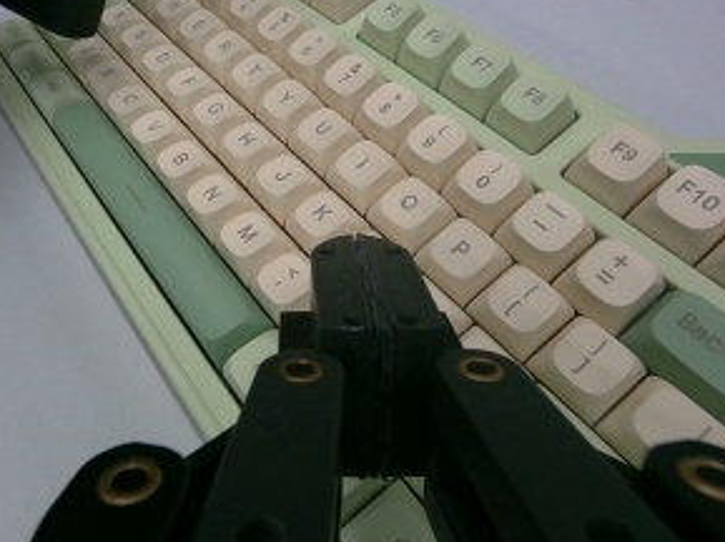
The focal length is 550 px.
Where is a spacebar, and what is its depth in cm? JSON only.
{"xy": [222, 314], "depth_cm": 14.0}
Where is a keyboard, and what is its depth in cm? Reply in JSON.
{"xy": [284, 111], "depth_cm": 17.1}
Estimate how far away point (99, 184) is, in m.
0.174
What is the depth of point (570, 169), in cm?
14.3
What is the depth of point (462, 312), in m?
0.131
